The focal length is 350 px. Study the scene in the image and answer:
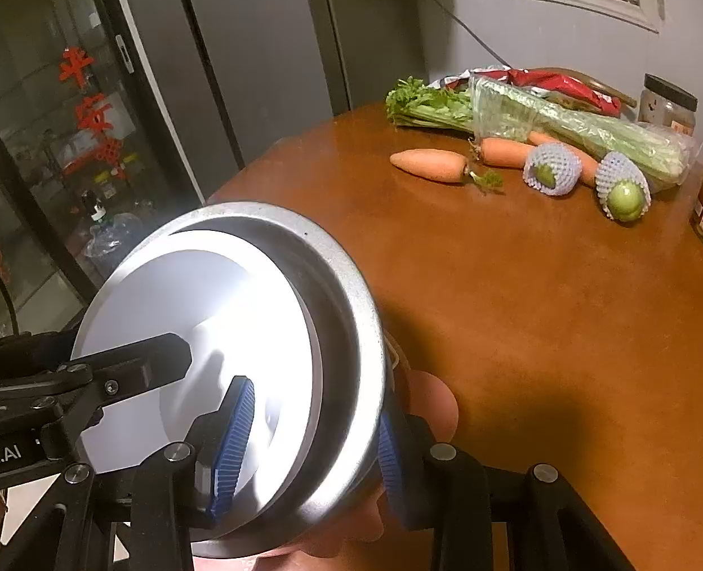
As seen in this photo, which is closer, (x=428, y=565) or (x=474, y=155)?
(x=428, y=565)

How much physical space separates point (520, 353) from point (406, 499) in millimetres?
163

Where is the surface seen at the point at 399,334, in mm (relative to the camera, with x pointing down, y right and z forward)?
(31, 31, 221)

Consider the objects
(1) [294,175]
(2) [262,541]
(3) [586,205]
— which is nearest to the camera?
(2) [262,541]

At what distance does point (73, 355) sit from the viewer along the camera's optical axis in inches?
4.39

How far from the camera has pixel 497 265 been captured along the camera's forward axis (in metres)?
0.253

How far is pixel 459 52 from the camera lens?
108.2cm

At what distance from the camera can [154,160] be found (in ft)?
4.735

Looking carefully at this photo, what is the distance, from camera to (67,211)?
3.702 ft

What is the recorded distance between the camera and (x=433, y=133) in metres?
0.434

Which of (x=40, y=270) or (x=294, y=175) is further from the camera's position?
(x=40, y=270)

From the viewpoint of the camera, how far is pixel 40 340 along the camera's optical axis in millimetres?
117

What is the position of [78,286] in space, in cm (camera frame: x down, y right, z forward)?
(-0.3, -126.9, 125.6)

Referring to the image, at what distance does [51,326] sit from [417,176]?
5.665ft

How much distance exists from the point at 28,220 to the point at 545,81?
5.566 feet

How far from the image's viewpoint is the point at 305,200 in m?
0.346

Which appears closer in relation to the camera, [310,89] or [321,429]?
[321,429]

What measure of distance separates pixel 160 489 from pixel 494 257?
0.863ft

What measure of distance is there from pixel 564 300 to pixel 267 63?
0.950 m

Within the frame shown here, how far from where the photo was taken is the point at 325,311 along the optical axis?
0.114 metres

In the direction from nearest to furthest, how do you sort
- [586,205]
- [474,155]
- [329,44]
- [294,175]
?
[586,205]
[474,155]
[294,175]
[329,44]

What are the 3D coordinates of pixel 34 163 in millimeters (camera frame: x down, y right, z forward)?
(-523, -1269, 905)

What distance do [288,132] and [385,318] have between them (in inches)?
36.33
